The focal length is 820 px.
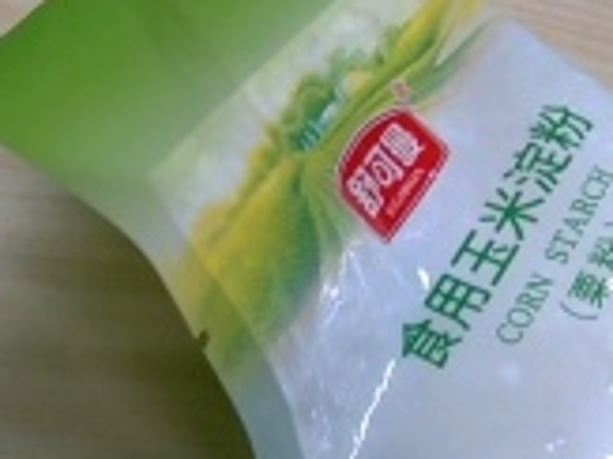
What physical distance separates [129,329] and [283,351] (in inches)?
1.96

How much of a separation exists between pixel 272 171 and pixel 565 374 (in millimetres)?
66

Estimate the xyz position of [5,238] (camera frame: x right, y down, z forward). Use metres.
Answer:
(-0.062, 0.002, 0.161)

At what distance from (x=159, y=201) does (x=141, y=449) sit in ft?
0.194

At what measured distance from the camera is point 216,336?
0.115 metres

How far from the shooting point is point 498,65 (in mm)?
200

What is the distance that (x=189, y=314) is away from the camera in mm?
113

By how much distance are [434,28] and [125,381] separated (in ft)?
0.378

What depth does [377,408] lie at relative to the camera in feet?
0.481

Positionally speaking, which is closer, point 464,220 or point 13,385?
point 13,385

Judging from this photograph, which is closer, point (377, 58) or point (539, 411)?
point (539, 411)

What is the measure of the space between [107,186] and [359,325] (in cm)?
6.0

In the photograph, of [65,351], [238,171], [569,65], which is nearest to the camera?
[238,171]

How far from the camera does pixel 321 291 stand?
0.457 ft

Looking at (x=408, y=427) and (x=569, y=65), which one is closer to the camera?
(x=408, y=427)

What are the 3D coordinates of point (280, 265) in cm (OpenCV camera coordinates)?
(-0.5, 0.6, 13.1)

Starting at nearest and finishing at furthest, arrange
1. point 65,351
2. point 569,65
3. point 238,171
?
1. point 238,171
2. point 65,351
3. point 569,65

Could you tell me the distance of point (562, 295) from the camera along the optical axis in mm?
165

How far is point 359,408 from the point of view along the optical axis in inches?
5.68

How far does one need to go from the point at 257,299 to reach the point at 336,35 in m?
0.083

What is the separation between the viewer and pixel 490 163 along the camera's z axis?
0.185 metres

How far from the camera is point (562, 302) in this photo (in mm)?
164

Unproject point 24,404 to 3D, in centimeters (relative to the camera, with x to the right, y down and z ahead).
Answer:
(-5.3, 3.3, 14.6)
